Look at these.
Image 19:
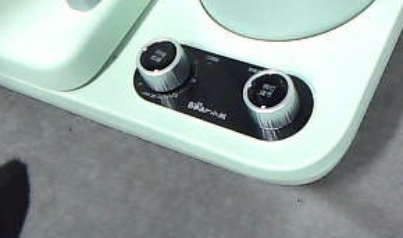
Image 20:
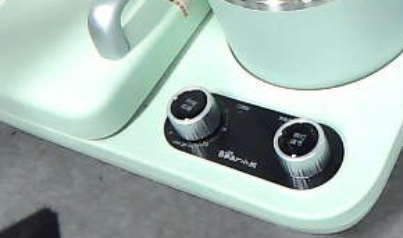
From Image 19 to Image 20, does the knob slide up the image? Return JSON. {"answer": "no"}
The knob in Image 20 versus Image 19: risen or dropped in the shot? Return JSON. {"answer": "dropped"}
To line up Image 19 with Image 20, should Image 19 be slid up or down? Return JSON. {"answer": "down"}
